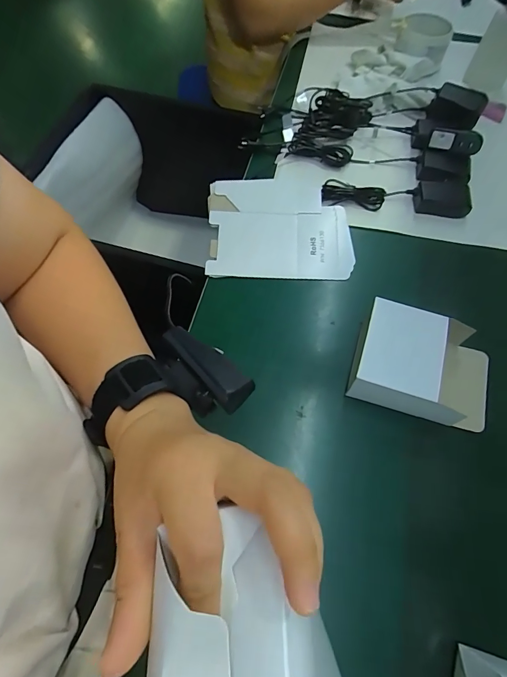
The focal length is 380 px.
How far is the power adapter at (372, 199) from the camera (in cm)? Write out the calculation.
Endpoints: (321, 197), (470, 199)
Actual span: about 21.4 cm
Span in pixels = sqrt((470 - 321)^2 + (199 - 197)^2) = 149 px
Depth = focal length * actual span / span in pixels = 380 * 21.4 / 149 = 54.6 cm
